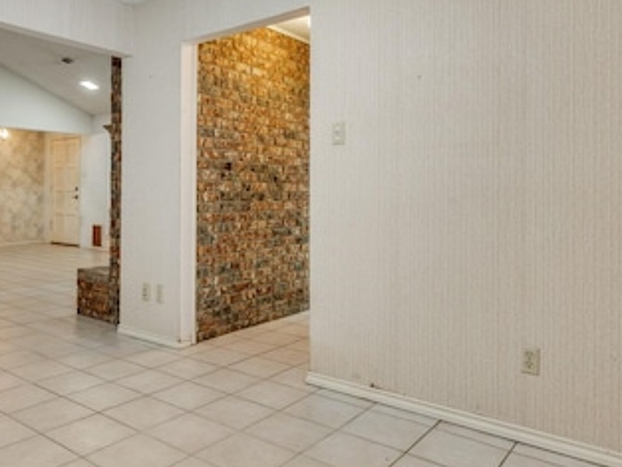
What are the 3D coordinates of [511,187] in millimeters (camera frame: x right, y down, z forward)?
(898, -230, 2716)

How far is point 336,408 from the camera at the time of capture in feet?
9.74

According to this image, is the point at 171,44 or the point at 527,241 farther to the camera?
the point at 171,44

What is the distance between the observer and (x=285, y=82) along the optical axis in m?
4.84

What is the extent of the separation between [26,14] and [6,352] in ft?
7.73

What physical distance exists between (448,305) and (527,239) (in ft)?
1.61

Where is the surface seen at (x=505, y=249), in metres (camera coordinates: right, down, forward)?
(0.87, 0.06, 2.75)

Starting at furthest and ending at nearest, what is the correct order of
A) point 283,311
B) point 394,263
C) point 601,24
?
point 283,311
point 394,263
point 601,24

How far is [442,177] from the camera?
2.87 metres

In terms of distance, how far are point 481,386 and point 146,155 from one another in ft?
8.87

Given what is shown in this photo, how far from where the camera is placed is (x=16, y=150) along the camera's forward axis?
936 cm

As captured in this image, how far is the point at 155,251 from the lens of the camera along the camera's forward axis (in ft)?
12.8

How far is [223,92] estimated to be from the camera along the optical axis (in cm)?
409

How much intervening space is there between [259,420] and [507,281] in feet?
4.52

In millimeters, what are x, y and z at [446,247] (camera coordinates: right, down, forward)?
(641, 57, 2874)

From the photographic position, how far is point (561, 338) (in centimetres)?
267

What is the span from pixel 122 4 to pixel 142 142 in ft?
3.61

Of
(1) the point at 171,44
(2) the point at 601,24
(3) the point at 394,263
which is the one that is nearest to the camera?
(2) the point at 601,24

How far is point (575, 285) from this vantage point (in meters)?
2.63

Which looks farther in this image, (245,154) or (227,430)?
(245,154)

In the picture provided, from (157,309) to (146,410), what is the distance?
132 cm

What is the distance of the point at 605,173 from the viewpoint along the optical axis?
254 cm

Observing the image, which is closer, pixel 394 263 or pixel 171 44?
pixel 394 263
